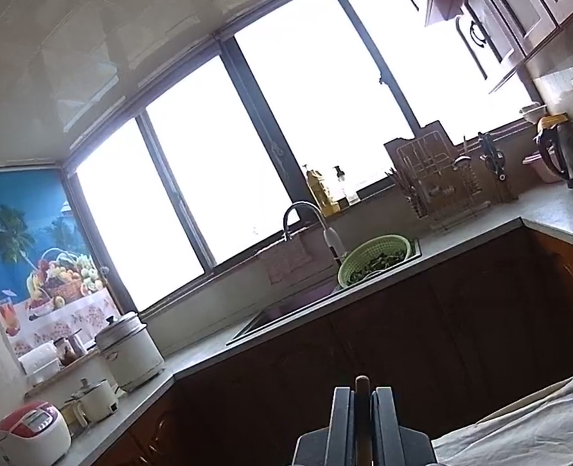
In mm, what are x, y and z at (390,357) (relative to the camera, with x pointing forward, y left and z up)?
(1247, -346, -416)

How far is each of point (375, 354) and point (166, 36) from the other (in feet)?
6.11

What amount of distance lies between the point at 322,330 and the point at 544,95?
1555 millimetres

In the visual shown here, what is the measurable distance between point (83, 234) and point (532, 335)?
8.296ft

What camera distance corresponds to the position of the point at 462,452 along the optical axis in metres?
0.35

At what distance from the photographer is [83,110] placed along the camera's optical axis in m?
2.08

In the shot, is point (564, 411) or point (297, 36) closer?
point (564, 411)

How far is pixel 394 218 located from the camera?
1.71 m

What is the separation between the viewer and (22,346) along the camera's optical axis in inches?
62.53

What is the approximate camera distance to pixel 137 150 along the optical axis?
2.32 m

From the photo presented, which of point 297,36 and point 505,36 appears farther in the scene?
point 297,36

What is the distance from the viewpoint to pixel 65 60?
1.54 metres

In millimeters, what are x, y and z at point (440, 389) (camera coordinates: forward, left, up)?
(1211, -522, -533)

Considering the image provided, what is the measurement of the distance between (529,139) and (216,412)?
5.791ft

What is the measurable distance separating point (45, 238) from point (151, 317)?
0.82m

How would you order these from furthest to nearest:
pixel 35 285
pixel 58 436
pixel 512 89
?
pixel 35 285
pixel 512 89
pixel 58 436

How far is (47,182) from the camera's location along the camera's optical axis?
7.339 ft

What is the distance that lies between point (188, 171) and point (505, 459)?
7.159 ft

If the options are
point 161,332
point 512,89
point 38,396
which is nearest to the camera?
point 38,396

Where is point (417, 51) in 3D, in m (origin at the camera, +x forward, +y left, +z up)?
(1.822, -0.627, 0.963)

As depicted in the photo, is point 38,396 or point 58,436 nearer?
point 58,436

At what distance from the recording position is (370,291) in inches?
48.70

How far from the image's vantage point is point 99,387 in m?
1.37
